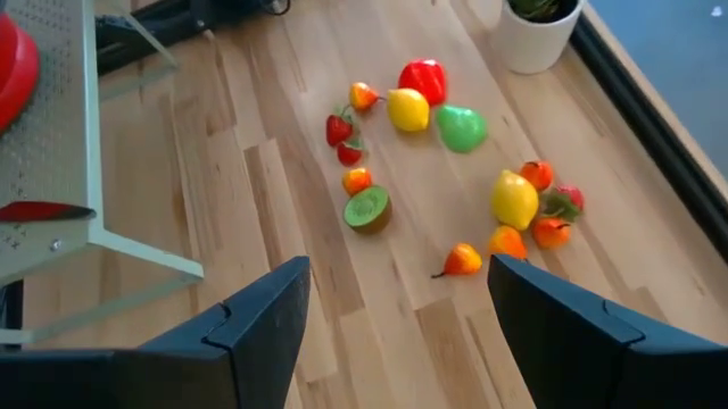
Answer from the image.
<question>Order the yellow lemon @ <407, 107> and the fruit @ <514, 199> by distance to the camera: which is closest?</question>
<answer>the fruit</answer>
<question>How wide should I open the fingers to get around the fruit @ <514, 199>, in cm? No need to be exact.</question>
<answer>around 4 centimetres</answer>
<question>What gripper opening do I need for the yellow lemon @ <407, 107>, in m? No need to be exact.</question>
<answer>around 0.04 metres</answer>
